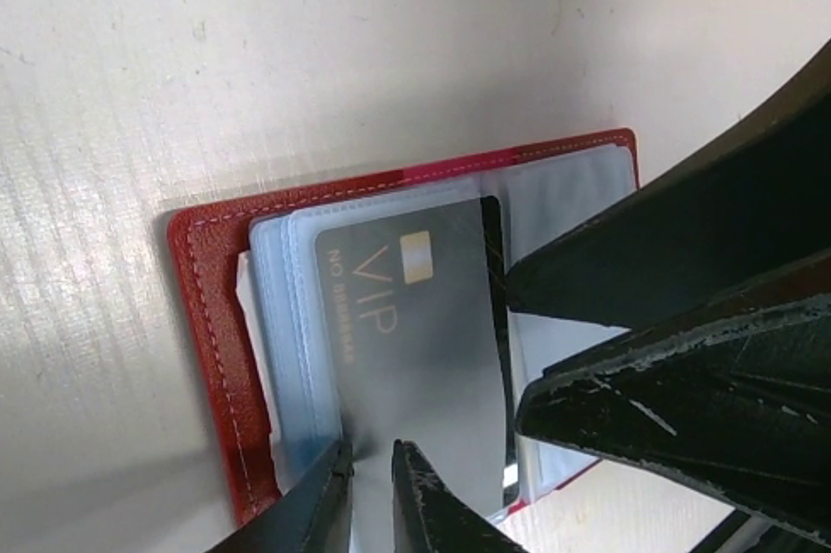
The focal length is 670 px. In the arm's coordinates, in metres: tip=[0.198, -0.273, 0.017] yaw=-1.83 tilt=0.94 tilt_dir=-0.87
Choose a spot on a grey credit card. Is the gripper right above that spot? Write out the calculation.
Grey credit card: at (411, 283)
Spot straight below the gripper: (357, 451)
Offset right in the picture ≈ 0.016 m
Offset up in the picture ≈ 0.038 m
Picture right, in the arm's axes = (cos(yaw), sin(yaw)) = (cos(-1.83), sin(-1.83)) = (-0.256, -0.967)
Picture up, in the arm's axes = (-sin(yaw), cos(yaw)) = (0.967, -0.256)
Move = offset right × picture right + offset up × picture up = 0.016 × (-0.256, -0.967) + 0.038 × (0.967, -0.256) = (0.033, -0.025) m
Goal = tip + move = (0.198, -0.273) + (0.033, -0.025) = (0.231, -0.298) m
Length of the move = √(0.033² + (-0.025)²) = 0.041 m
Lined up (within 0.02 m)? 0.041 ≥ 0.02, so no
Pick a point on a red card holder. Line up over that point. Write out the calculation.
Red card holder: at (206, 235)
Spot straight below the gripper: (357, 451)
Offset right in the picture ≈ -0.031 m
Offset up in the picture ≈ 0.048 m
Picture right, in the arm's axes = (cos(yaw), sin(yaw)) = (cos(-1.83), sin(-1.83)) = (-0.256, -0.967)
Picture up, in the arm's axes = (-sin(yaw), cos(yaw)) = (0.967, -0.256)
Move = offset right × picture right + offset up × picture up = -0.031 × (-0.256, -0.967) + 0.048 × (0.967, -0.256) = (0.054, 0.018) m
Goal = tip + move = (0.198, -0.273) + (0.054, 0.018) = (0.252, -0.255) m
Length of the move = √(0.054² + 0.018²) = 0.057 m
Lined up already (within 0.02 m)? 0.057 ≥ 0.02, so no
